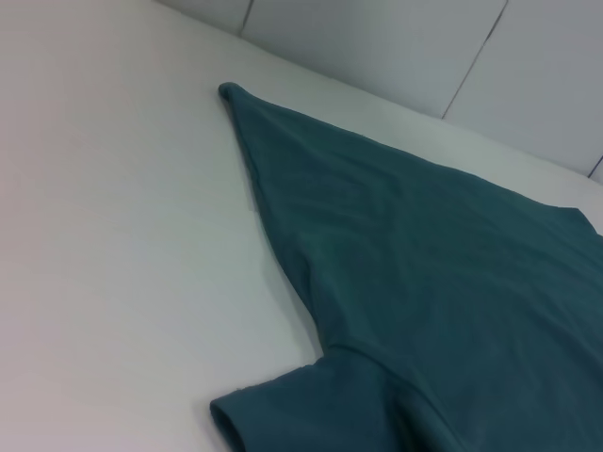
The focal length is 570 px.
the shirt at <424, 283> distance from lens: 41.0 centimeters.
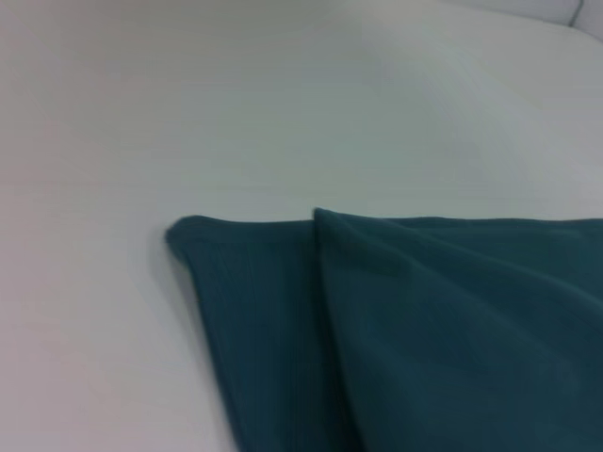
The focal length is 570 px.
the blue shirt at <423, 330> distance from lens: 29.3 centimeters.
